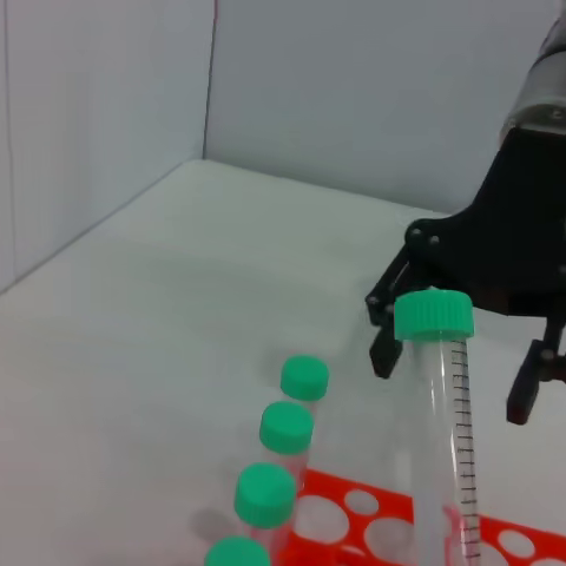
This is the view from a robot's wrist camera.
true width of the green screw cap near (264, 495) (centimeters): 2.0
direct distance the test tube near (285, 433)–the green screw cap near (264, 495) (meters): 0.035
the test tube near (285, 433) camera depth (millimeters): 278
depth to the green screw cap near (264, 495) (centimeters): 24.7
